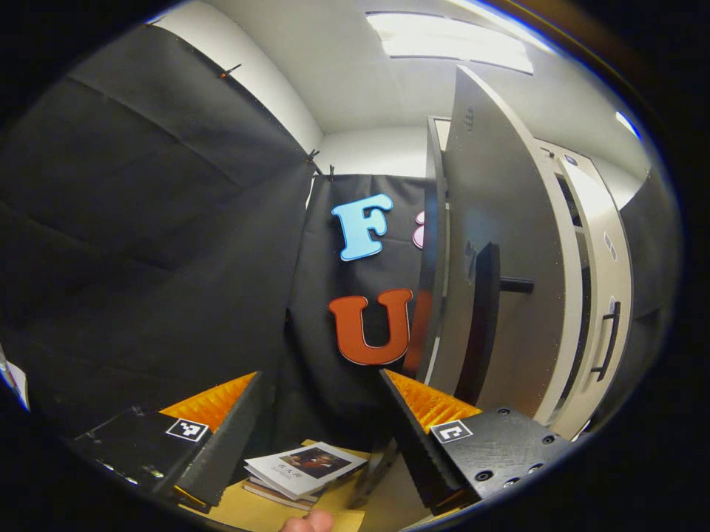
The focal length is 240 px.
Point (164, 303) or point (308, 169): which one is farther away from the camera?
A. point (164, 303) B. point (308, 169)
B
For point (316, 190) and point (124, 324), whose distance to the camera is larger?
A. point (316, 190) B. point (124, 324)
A
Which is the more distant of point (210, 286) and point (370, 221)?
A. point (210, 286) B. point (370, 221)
B
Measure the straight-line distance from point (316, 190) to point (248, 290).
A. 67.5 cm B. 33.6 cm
A
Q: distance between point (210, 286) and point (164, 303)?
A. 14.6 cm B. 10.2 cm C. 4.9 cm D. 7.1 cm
A
